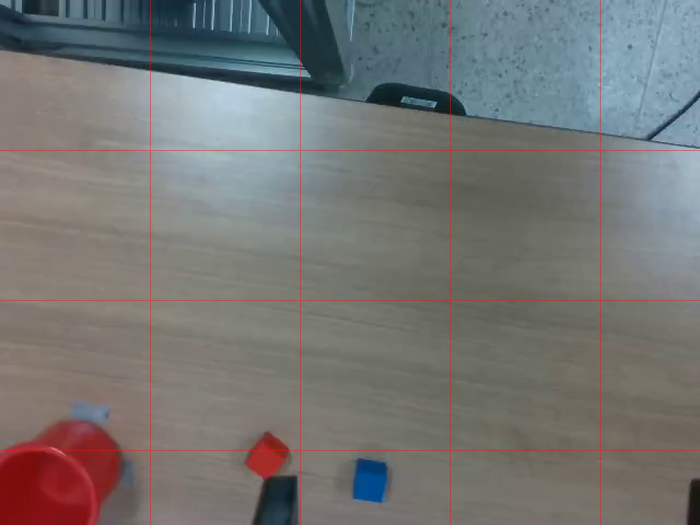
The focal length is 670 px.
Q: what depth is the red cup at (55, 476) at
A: 0.601 metres.
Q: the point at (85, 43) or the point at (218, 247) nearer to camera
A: The point at (218, 247).
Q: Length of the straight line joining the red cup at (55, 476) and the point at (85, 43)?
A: 0.798 metres.
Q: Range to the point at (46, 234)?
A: 0.573 metres.
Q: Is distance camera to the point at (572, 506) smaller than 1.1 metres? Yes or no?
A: Yes.
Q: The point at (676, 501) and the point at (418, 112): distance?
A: 0.405 metres.
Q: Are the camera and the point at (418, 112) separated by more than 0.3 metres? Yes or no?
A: Yes.
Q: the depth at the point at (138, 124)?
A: 0.556 metres.
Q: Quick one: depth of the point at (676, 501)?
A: 0.589 metres.
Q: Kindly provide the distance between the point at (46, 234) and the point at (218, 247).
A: 0.146 metres.
